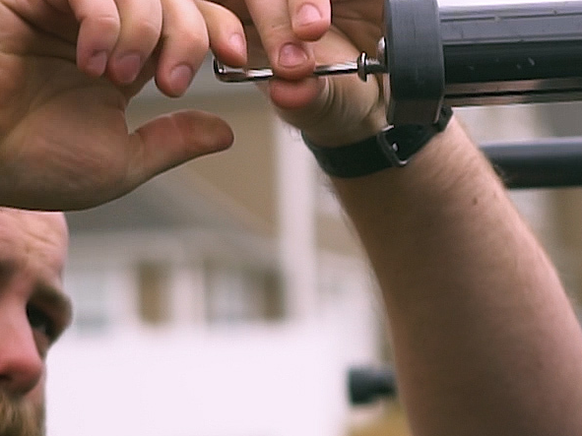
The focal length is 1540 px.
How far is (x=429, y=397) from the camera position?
2371mm

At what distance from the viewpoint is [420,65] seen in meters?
1.21

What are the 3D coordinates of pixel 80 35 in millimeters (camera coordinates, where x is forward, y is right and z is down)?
(1532, -202, -177)

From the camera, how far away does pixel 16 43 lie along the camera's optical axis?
1.62m

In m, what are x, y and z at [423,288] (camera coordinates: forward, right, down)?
(2.24, 0.19, 0.10)

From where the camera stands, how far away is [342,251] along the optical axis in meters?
38.5

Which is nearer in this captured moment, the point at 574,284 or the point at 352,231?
the point at 352,231

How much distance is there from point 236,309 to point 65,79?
108ft

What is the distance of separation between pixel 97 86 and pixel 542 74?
2.13 ft

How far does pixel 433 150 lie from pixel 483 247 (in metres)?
0.20

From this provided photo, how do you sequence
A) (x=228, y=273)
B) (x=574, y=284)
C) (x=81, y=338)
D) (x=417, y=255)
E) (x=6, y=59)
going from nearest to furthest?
(x=6, y=59) < (x=417, y=255) < (x=81, y=338) < (x=228, y=273) < (x=574, y=284)

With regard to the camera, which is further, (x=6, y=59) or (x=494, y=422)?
(x=494, y=422)

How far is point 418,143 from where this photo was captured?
58.9 inches

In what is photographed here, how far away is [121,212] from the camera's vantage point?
31.1 meters

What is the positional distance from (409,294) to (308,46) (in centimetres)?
73

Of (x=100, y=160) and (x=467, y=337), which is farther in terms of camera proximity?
(x=467, y=337)

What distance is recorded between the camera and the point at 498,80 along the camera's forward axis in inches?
47.6

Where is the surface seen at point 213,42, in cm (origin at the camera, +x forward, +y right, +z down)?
(155, -8, -17)

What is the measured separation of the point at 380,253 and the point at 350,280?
121 feet

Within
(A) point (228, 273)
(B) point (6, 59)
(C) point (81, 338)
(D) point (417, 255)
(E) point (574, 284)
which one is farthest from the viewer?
(E) point (574, 284)

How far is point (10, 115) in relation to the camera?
165 centimetres

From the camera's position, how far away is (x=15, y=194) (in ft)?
5.50

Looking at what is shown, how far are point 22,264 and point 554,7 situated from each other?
141 cm
